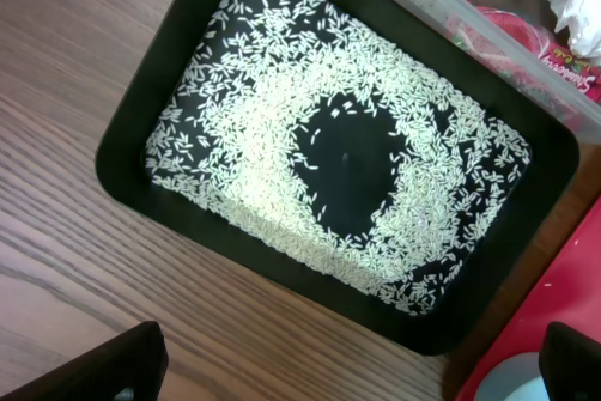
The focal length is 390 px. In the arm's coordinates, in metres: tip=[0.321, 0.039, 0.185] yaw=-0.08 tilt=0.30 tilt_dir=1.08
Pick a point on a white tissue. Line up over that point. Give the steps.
White tissue: at (590, 10)
Going straight down, the gripper lands at: (322, 202)
Error right in the image ≈ 0.171 m
Error up in the image ≈ 0.130 m
Image right, in the arm's axes = (cos(yaw), sin(yaw)) = (cos(-0.08), sin(-0.08)) = (0.997, -0.080)
Image up, in the arm's axes = (-sin(yaw), cos(yaw)) = (0.080, 0.997)
Move = error right × image right + error up × image up = 0.171 × (0.997, -0.080) + 0.130 × (0.080, 0.997) = (0.181, 0.116) m
New position = tip + move = (0.321, 0.039) + (0.181, 0.116) = (0.502, 0.155) m
Length of the move = √(0.181² + 0.116²) = 0.215 m
Lined up before moving (within 0.02 m)? 0.215 ≥ 0.02, so no
